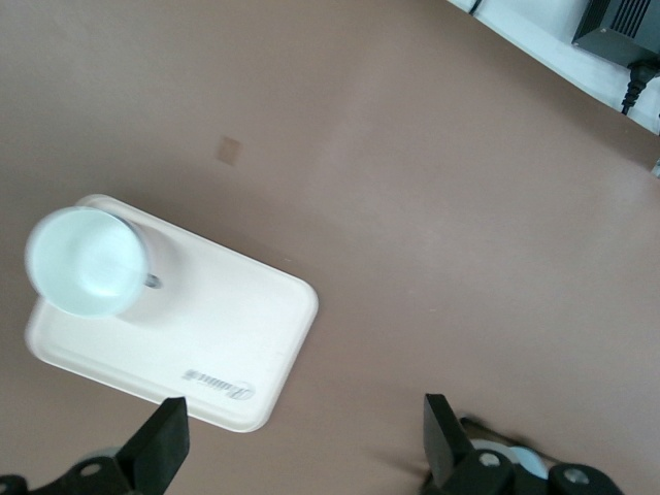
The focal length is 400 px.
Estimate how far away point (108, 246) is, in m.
0.46
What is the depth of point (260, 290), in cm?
49.9
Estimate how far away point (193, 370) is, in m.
0.51
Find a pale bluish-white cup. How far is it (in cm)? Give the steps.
Pixel: (86, 261)
Opposite edges: (55, 307), (116, 217)
Apparent size = √((116 − 55)² + (307 − 217)²) = 109 px
Physical size ≈ 11.7 cm
Depth = focal length × physical size ÷ apparent size = 400 × 11.7 ÷ 109 = 42.9 cm
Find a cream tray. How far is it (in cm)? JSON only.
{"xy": [249, 341], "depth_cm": 50.8}
